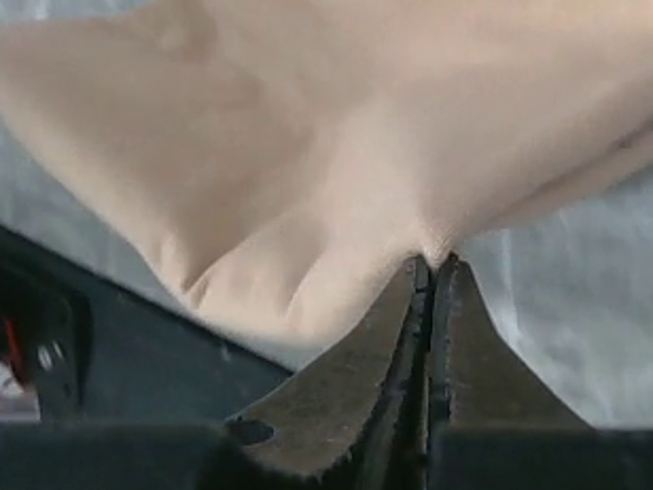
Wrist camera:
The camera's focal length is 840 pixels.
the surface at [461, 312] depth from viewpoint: 114 millimeters.
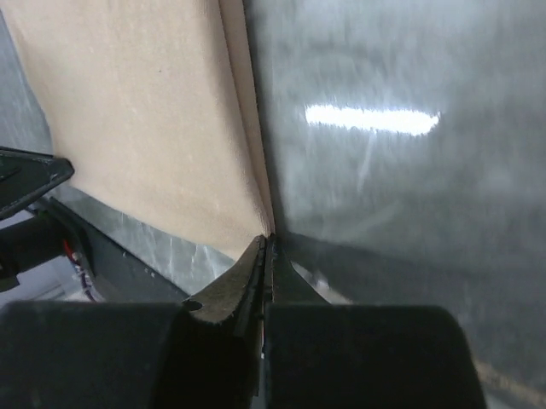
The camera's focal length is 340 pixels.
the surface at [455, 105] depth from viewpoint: 85 millimeters.
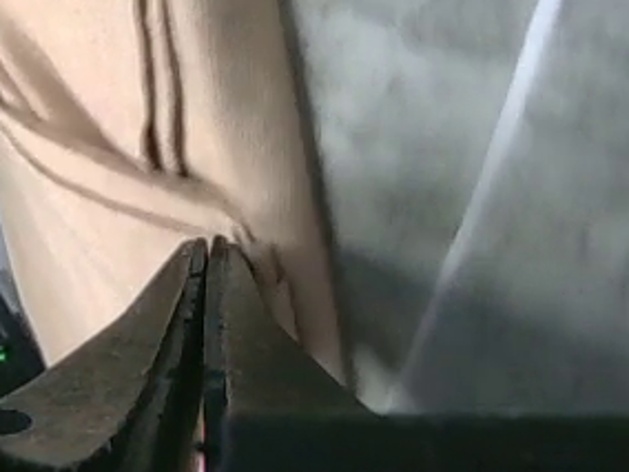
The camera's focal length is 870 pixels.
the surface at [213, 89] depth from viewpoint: 126 millimeters.
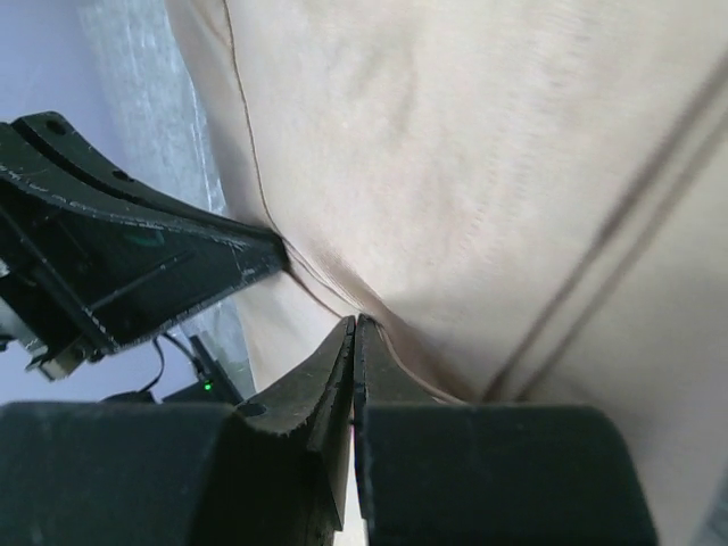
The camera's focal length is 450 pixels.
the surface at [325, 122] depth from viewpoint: 136 millimeters.
